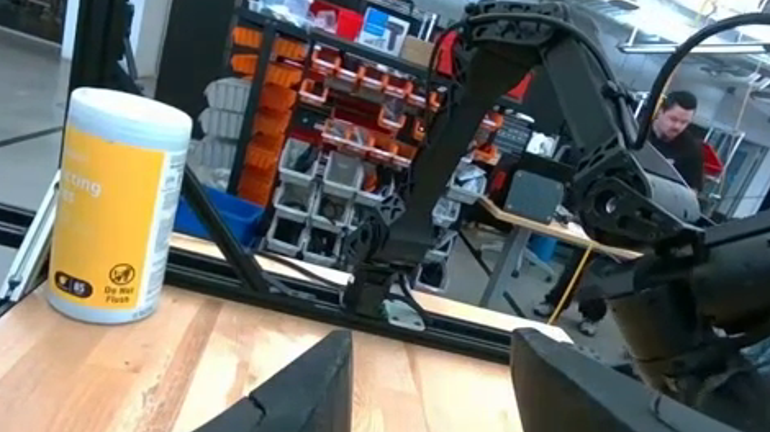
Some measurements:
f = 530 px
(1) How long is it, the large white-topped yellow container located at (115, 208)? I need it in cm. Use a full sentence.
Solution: The true length of the large white-topped yellow container located at (115, 208), not its pixel size, is 22 centimetres.
